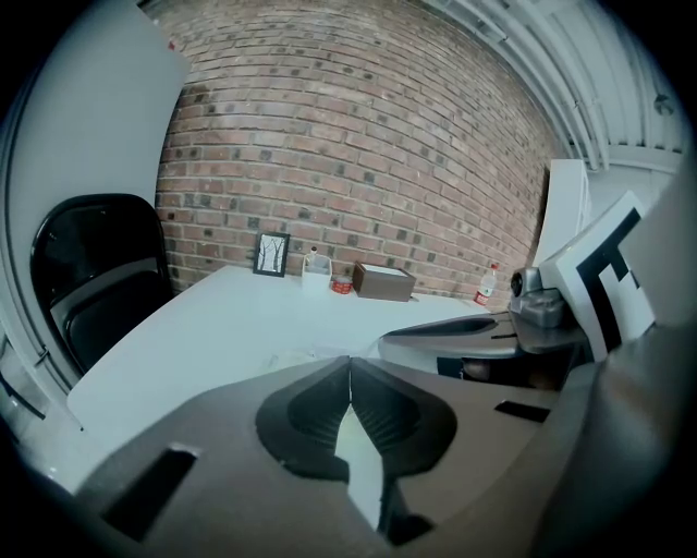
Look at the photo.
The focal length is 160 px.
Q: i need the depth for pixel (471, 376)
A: 2.7 inches.
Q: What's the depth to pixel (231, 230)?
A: 19.7 inches.
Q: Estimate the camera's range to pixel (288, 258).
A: 22.7 inches.
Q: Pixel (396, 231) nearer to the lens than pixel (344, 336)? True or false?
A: False.
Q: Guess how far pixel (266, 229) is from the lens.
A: 20.7 inches.
